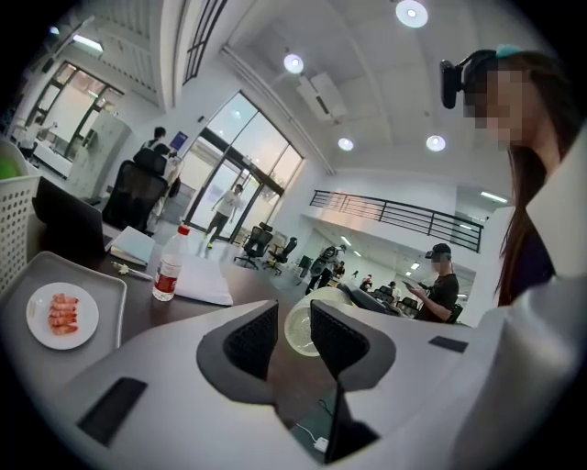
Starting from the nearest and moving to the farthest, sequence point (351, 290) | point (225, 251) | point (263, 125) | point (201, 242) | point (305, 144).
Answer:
point (351, 290) → point (201, 242) → point (225, 251) → point (263, 125) → point (305, 144)

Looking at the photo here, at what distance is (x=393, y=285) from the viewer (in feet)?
9.424

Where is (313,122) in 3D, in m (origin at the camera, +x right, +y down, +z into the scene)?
(0.638, -3.929, 4.166)

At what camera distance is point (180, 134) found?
226.6cm

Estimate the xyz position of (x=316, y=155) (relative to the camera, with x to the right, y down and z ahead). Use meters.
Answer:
(0.863, -3.087, 5.103)

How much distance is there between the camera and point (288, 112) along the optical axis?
140.04 inches

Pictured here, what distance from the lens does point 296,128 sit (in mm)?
4109

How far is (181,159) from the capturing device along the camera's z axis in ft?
7.554

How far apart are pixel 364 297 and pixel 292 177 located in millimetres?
5379

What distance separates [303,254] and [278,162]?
12.976 ft

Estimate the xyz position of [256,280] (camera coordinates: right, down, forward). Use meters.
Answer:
(-0.236, 0.291, 0.801)

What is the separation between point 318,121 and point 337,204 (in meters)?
3.174

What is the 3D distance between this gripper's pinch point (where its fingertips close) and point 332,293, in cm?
8.3

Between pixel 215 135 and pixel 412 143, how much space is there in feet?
18.648

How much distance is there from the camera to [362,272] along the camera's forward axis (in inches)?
195.12

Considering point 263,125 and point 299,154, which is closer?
point 263,125

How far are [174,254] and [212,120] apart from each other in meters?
4.380

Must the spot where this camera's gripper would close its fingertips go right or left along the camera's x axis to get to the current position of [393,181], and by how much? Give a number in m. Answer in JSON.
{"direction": "right", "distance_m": 3.286}

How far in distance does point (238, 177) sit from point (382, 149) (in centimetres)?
489.1

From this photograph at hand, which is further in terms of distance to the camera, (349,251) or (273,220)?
(349,251)

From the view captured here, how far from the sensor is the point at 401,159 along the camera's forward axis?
357.4 cm

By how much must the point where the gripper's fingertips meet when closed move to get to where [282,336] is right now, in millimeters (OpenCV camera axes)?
(-52, 320, 319)

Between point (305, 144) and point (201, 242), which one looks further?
point (305, 144)

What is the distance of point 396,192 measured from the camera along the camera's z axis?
3757mm

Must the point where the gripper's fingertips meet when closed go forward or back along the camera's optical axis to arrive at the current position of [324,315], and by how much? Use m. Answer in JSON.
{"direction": "back", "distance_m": 0.030}

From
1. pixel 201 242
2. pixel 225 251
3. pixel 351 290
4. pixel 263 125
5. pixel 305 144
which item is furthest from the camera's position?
pixel 305 144

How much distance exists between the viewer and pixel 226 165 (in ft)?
11.623
